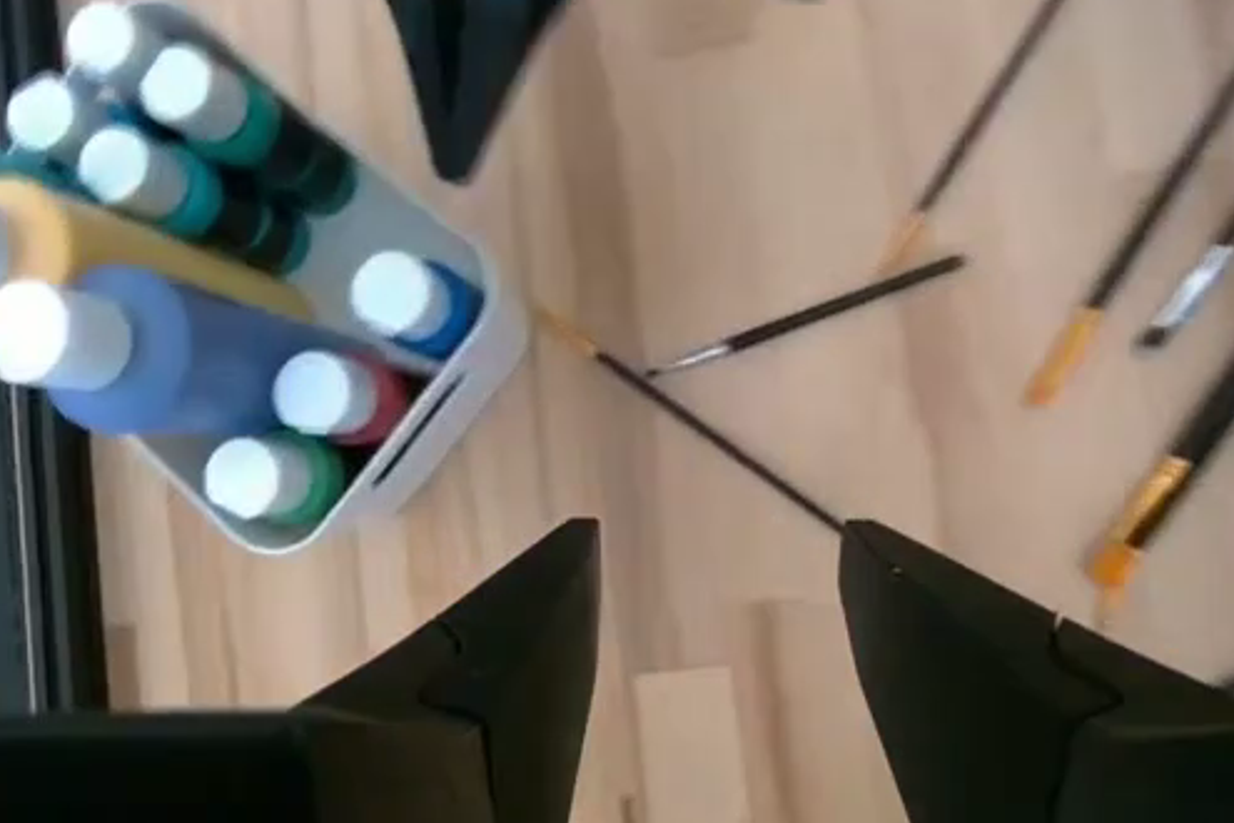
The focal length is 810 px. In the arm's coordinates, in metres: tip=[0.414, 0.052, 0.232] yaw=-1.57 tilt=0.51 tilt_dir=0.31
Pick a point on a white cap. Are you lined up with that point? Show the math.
White cap: pixel (56, 330)
Going straight down, the gripper lands at: (773, 540)
Gap right in the picture ~ -0.176 m
Gap up in the picture ~ 0.056 m
Picture right, in the arm's axes = (cos(yaw), sin(yaw)) = (cos(-1.57), sin(-1.57)) = (0.001, -1.000)
Picture up, in the arm's axes = (-sin(yaw), cos(yaw)) = (1.000, 0.001)
Move = gap right * picture right + gap up * picture up = -0.176 * (0.001, -1.000) + 0.056 * (1.000, 0.001) = (0.056, 0.176) m
Target = tip + move = (0.414, 0.052) + (0.056, 0.176) = (0.470, 0.228) m
Length of the move = sqrt(0.056**2 + 0.176**2) = 0.185 m
Lined up (within 0.02 m)? 0.185 >= 0.02, so no
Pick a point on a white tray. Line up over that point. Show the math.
White tray: pixel (382, 223)
Going straight down, the gripper lands at: (773, 540)
Gap right in the picture ~ -0.172 m
Gap up in the picture ~ 0.144 m
Picture right, in the arm's axes = (cos(yaw), sin(yaw)) = (cos(-1.57), sin(-1.57)) = (0.001, -1.000)
Picture up, in the arm's axes = (-sin(yaw), cos(yaw)) = (1.000, 0.001)
Move = gap right * picture right + gap up * picture up = -0.172 * (0.001, -1.000) + 0.144 * (1.000, 0.001) = (0.144, 0.172) m
Target = tip + move = (0.414, 0.052) + (0.144, 0.172) = (0.558, 0.224) m
Length of the move = sqrt(0.144**2 + 0.172**2) = 0.224 m
Lined up before moving (within 0.02 m)? 0.224 >= 0.02, so no
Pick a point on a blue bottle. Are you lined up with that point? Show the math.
Blue bottle: pixel (155, 360)
Going straight down, the gripper lands at: (773, 540)
Gap right in the picture ~ -0.168 m
Gap up in the picture ~ 0.053 m
Picture right, in the arm's axes = (cos(yaw), sin(yaw)) = (cos(-1.57), sin(-1.57)) = (0.001, -1.000)
Picture up, in the arm's axes = (-sin(yaw), cos(yaw)) = (1.000, 0.001)
Move = gap right * picture right + gap up * picture up = -0.168 * (0.001, -1.000) + 0.053 * (1.000, 0.001) = (0.053, 0.168) m
Target = tip + move = (0.414, 0.052) + (0.053, 0.168) = (0.467, 0.220) m
Length of the move = sqrt(0.053**2 + 0.168**2) = 0.176 m
Lined up (within 0.02 m)? 0.176 >= 0.02, so no
